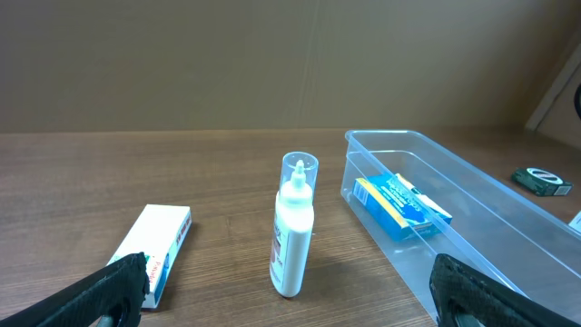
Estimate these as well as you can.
From the camera's point of view, is the spot at (16, 121) or the spot at (202, 268) farther away? Answer: The spot at (16, 121).
From the camera's point of view, is the spot at (327, 223) or the spot at (418, 303) farther away? Answer: The spot at (327, 223).
From the camera's point of view, is the spot at (86, 285) or the spot at (44, 181) farther away? Answer: The spot at (44, 181).
How far is the spot at (327, 223) to the spot at (44, 181) (millimeters)? Answer: 391 mm.
